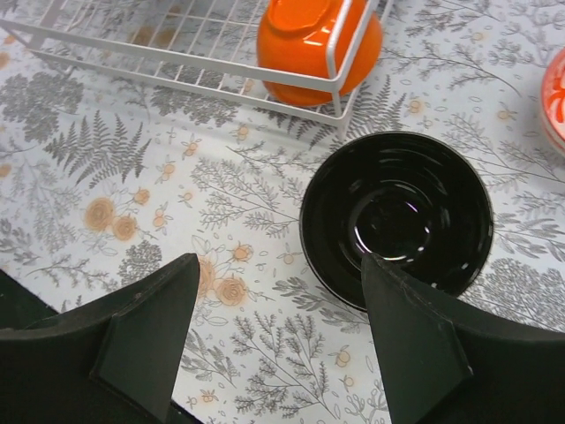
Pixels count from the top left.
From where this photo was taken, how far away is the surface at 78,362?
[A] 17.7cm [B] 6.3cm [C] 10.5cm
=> [B]
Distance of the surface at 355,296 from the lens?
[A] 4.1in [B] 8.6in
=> [B]
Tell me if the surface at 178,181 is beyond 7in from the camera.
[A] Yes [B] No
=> [A]
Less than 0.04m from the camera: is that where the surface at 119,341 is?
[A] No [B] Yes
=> [A]
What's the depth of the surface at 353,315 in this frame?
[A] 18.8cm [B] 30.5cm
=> [B]
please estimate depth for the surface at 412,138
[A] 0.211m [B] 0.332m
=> [A]
